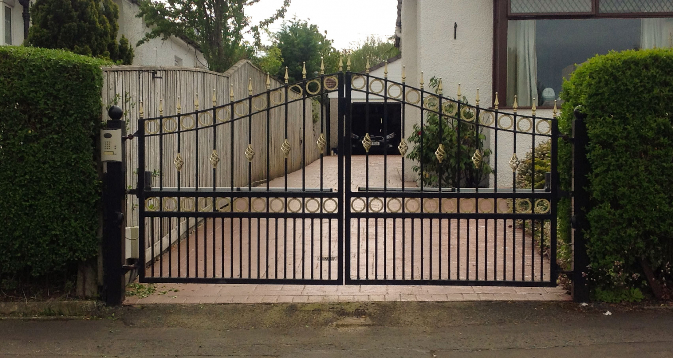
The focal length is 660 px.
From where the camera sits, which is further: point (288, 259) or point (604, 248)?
point (288, 259)

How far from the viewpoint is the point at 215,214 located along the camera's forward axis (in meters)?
5.92

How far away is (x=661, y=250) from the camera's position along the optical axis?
571cm

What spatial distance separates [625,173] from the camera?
18.0ft

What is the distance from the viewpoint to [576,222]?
5719 mm

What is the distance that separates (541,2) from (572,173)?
6.56 meters

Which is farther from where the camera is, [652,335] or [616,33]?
[616,33]

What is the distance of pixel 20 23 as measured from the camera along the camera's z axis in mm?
13805

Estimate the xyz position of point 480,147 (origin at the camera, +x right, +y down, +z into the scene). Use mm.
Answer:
(2429, -530, 11109)

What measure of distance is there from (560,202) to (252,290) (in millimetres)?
3037

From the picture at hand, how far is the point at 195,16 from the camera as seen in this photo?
1603cm

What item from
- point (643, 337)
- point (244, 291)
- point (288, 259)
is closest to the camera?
point (643, 337)

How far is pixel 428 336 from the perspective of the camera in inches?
204

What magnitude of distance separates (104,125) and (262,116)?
8539 mm

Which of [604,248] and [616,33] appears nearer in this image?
[604,248]

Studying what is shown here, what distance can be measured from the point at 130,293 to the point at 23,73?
7.35ft

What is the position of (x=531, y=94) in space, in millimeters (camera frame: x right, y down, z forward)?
(3465, -1491, 11680)

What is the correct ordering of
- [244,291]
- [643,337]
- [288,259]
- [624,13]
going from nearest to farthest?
[643,337], [244,291], [288,259], [624,13]

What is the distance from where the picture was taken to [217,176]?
10.4 m

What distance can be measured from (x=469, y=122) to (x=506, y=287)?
1.83m

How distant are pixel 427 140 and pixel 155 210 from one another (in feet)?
21.6

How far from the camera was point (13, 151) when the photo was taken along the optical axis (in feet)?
17.9

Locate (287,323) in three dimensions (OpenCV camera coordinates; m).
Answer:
(-0.41, 1.20, 5.49)
